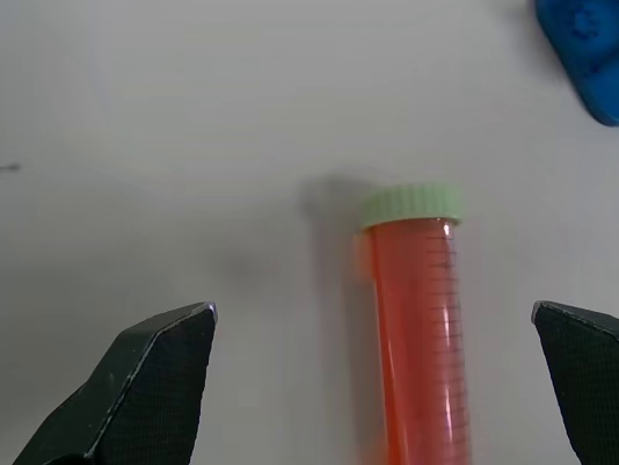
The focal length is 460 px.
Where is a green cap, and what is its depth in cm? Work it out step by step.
Position in the image: (422, 201)
Edge pixels: (363, 207), (460, 200)
Size in the image = sqrt((460 - 363)^2 + (207 - 200)^2) = 97 px
Real size ≈ 3.4 cm
Depth = focal length * real size / size in the image = 460 * 3.4 / 97 = 16.1 cm
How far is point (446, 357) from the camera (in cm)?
15.1
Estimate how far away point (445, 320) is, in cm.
15.2
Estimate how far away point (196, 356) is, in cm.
8.9
